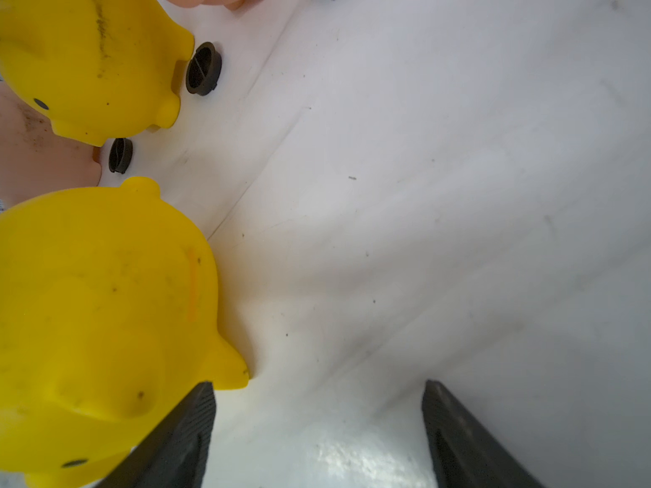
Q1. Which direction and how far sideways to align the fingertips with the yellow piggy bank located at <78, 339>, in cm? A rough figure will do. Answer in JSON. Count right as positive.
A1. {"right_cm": -8}

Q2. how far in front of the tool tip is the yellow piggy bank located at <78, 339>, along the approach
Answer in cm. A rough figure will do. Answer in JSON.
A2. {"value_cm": 1}

